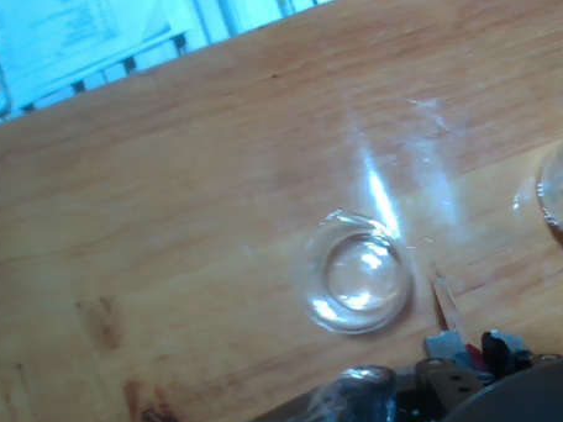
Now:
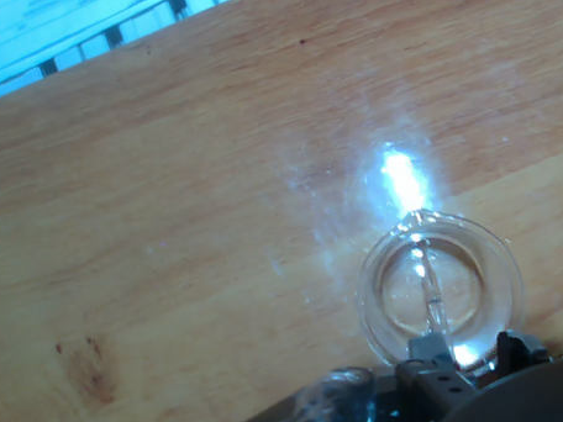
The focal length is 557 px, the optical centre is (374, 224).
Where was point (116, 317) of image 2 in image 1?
[123, 283]
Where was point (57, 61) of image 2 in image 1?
[85, 82]
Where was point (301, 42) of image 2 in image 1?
[274, 77]
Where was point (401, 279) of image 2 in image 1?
[342, 264]
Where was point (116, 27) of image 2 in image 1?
[132, 58]
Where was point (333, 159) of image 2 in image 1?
[295, 169]
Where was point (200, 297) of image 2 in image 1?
[188, 271]
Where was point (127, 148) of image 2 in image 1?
[137, 153]
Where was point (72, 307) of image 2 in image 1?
[89, 274]
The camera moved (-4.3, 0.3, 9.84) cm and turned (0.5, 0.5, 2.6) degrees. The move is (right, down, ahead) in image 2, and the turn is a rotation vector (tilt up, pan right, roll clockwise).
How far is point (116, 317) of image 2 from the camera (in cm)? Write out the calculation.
Same point in image 1: (123, 283)
Lens distortion: small
With the camera's turn undone = (123, 283) rotated by (-0.5, -0.5, -2.6) degrees = (120, 300)
Shift in y = 300 - 317 = -17 px
Pixels from centre = 300 - 224 = 76 px
Depth = (focal length * move down - pixels from centre * move ahead) / shift = (557 * 0.3 - 76 * 9.84) / (-17) = (167.1 - 747.84) / (-17) = -580.74 / (-17) = 34.2 cm
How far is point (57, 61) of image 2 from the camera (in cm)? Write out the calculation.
Same point in image 1: (85, 82)
Lens distortion: small
With the camera's turn undone = (85, 82) rotated by (-0.5, -0.5, -2.6) degrees = (73, 100)
Shift in y = 100 - 61 = 39 px
Pixels from centre = 100 - 224 = -124 px
Depth = (focal length * move down - pixels from centre * move ahead) / shift = (557 * 0.3 - (-124) * 9.84) / 39 = (167.1 - (-1220.16)) / 39 = 1387.26 / 39 = 35.6 cm
